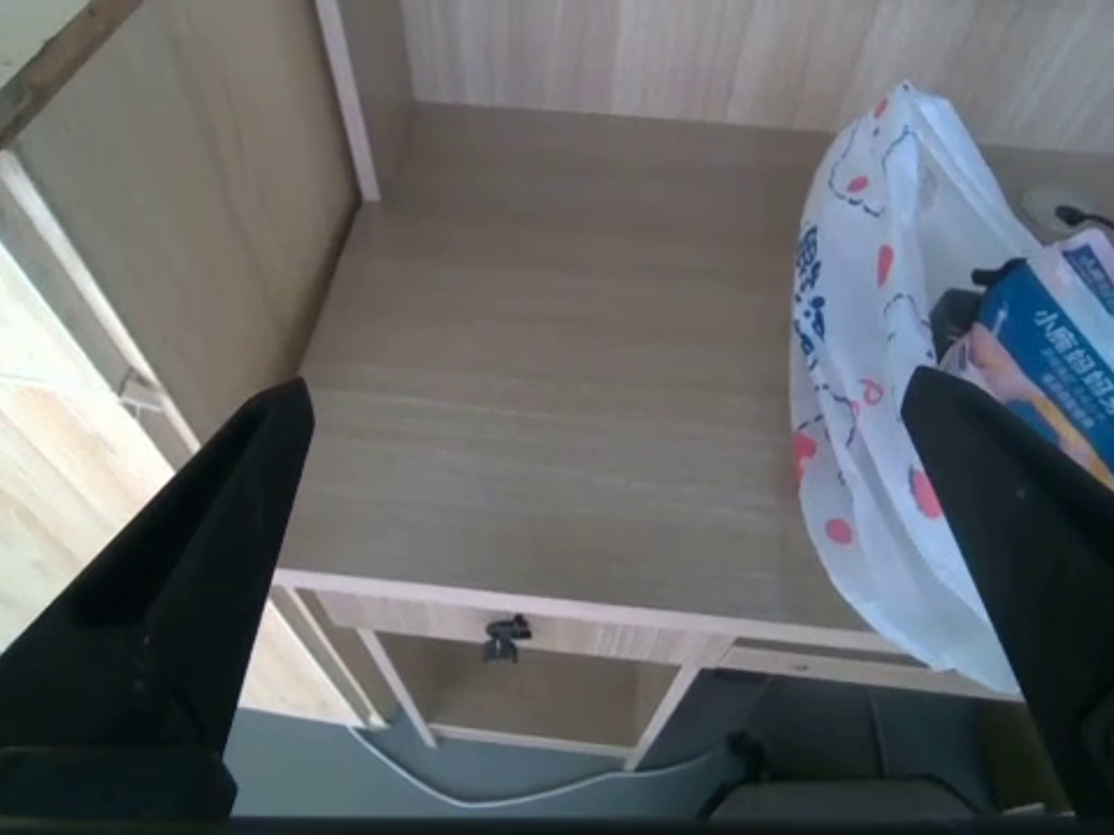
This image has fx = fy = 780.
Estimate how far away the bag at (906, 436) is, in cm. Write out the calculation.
True span ≈ 30.6 cm
Edge pixels: (896, 644), (925, 95)
Apparent span = sqrt((925 - 896)^2 + (644 - 95)^2) = 550 px
Depth = focal length * true span / apparent span = 780 * 30.6 / 550 = 43.4 cm
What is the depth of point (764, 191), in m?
0.63
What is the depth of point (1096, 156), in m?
0.65
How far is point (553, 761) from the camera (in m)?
1.02
